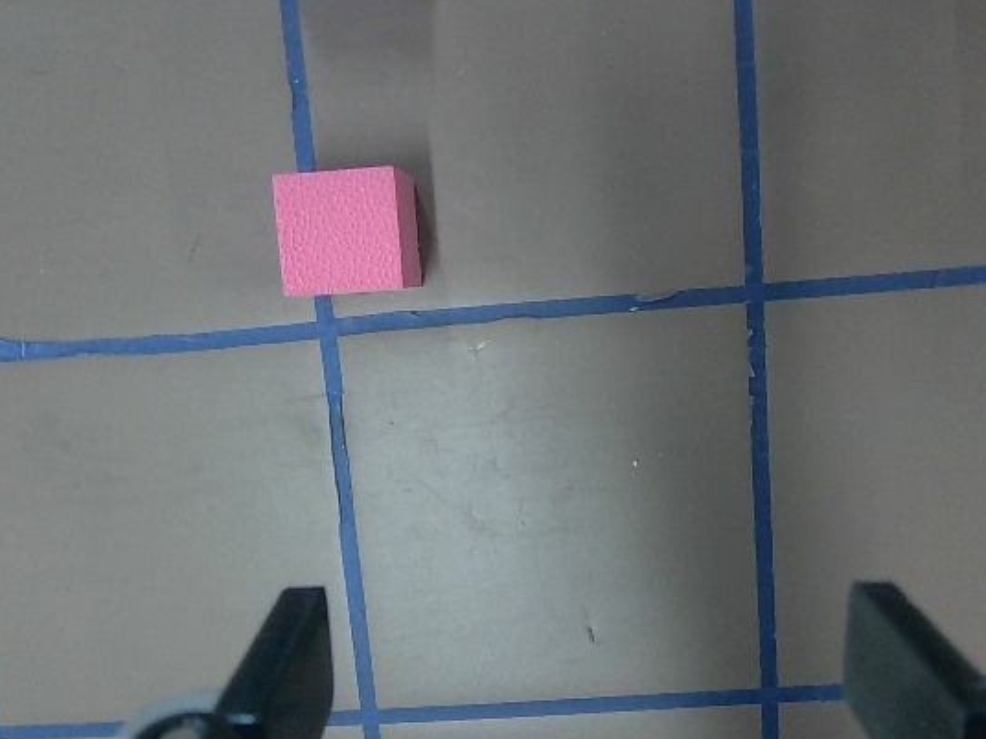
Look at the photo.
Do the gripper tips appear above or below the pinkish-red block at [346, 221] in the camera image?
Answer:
The gripper tips appear below the pinkish-red block at [346, 221] in the camera image.
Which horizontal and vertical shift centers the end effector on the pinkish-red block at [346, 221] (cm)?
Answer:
10.6 centimeters to the left and 6.5 centimeters up, then it's aligned.
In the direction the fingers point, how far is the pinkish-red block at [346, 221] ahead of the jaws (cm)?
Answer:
Roughly 27.8 centimeters.
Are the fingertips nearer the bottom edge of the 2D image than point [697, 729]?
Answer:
No.
